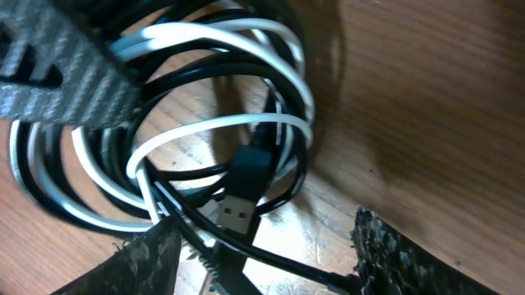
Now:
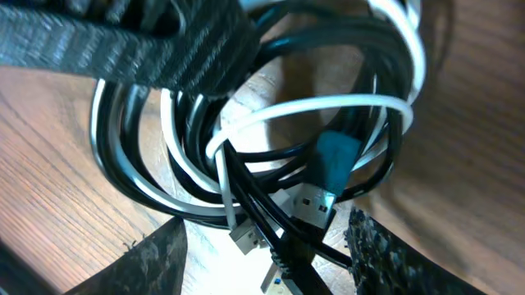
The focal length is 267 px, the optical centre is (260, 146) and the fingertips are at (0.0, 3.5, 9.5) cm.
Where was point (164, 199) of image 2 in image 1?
[97, 220]
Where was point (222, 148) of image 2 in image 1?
[144, 168]
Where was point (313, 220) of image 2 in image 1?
[236, 227]
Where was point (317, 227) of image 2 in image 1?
[239, 233]
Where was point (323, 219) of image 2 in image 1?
[245, 225]
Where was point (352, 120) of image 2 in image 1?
[264, 135]
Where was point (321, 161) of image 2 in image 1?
[237, 174]
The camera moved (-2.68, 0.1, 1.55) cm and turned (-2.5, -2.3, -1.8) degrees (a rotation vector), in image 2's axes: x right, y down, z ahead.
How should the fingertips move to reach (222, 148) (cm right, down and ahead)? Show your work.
Same point in image 1: (144, 168)
Lens distortion: small
With the camera's turn undone = (144, 168) rotated by (2.5, 2.3, 1.8) degrees = (156, 153)
Parallax in x = 156 − 222 = -66 px
Pixels from centre = 156 − 260 = -104 px
Depth = (focal length × move right − pixels from centre × move ahead) ÷ parallax = (267 × (-2.68) − (-104) × 1.55) ÷ (-66) = (-715.56 − (-161.2)) ÷ (-66) = -554.36 ÷ (-66) = 8.4 cm
Right of the camera = (x − centre x) × depth ÷ focal length = (222 − 260) × 8.4 ÷ 267 = -1.2 cm
Down from the camera = (y − centre y) × depth ÷ focal length = (148 − 146) × 8.4 ÷ 267 = 0.1 cm
Offset = (right, down, depth) − fingertips = (-1.2, 0.1, 8.4) − (0.0, 3.5, 9.5) = (-1.2, -3.4, -1.1) cm
Between the fingers? no
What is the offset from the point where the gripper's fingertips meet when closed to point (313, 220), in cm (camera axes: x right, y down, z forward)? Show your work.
Same point in image 1: (236, 227)
Lens distortion: small
With the camera's turn undone = (236, 227) rotated by (2.5, 2.3, 1.8) degrees = (245, 214)
Parallax in x = 245 − 313 = -68 px
Pixels from centre = 245 − 260 = -15 px
Depth = (focal length × move right − pixels from centre × move ahead) ÷ parallax = (267 × (-2.68) − (-15) × 1.55) ÷ (-68) = (-715.56 − (-23.25)) ÷ (-68) = -692.31 ÷ (-68) = 10.2 cm
Right of the camera = (x − centre x) × depth ÷ focal length = (313 − 260) × 10.2 ÷ 267 = 2.0 cm
Down from the camera = (y − centre y) × depth ÷ focal length = (220 − 146) × 10.2 ÷ 267 = 2.8 cm
Offset = (right, down, depth) − fingertips = (2.0, 2.8, 10.2) − (0.0, 3.5, 9.5) = (2.0, -0.7, 0.7) cm
Between the fingers? maybe
